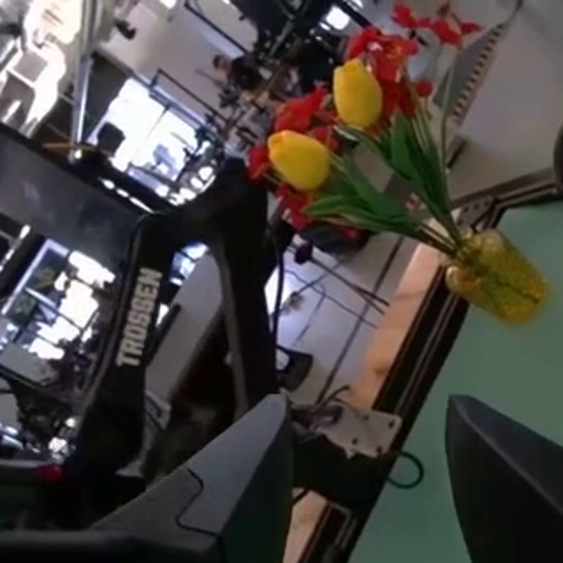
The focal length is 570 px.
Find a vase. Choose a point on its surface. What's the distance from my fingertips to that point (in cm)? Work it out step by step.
Where the fingertips would meet: pixel (375, 416), depth ≈ 10.9 cm
Vase: pixel (493, 275), depth ≈ 54.7 cm
Forward = object depth − fingertip depth = 54.7 − 10.9 = 43.8 cm
Right of the fingertips ≈ 15.5 cm
Down from the fingertips ≈ -6.0 cm
Straight-line distance = √(forward² + right² + down²) = √(43.8² + 15.5² + (-6.0)²) = 46.8 cm
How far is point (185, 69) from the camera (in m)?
4.927
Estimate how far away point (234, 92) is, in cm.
497.5
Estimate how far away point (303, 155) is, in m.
0.394
